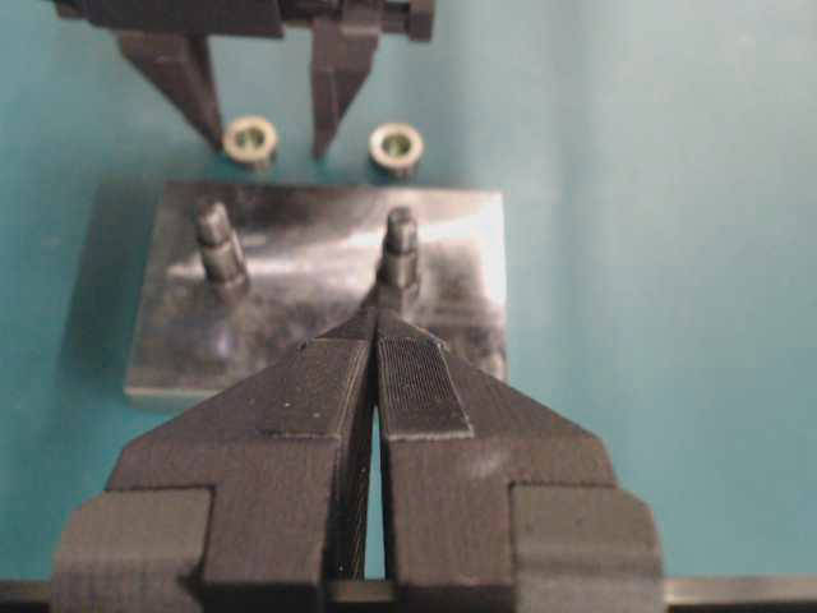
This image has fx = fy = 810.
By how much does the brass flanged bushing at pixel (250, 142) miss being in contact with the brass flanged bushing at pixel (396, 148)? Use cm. 4.4
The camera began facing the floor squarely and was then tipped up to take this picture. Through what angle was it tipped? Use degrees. 27
